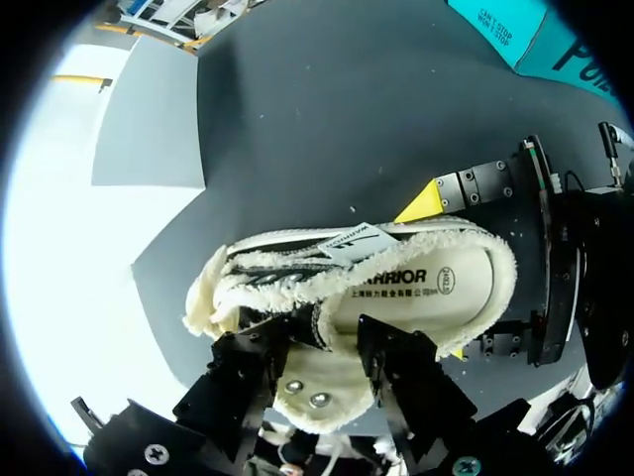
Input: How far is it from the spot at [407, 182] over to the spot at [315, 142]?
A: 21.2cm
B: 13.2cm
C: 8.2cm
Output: C
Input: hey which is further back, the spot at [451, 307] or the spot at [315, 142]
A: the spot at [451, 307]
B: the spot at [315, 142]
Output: B
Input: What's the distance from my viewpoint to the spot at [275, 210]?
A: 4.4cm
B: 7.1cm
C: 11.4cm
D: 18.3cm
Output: D
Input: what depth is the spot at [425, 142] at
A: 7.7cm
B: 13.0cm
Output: B
